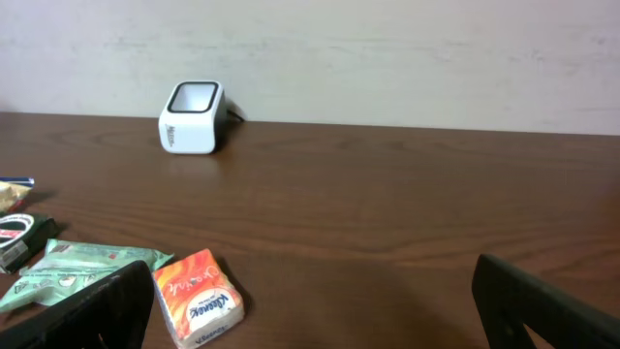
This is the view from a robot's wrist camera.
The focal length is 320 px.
Operator: If a spotlight sweeping sideways lit the mint-green pouch first and then the orange packet @ column 201, row 301, which way was it moving, right or left?
A. left
B. right
Robot: B. right
Operator: Which border of the image, left or right, is farther from the mint-green pouch?
A. right
B. left
Robot: A. right
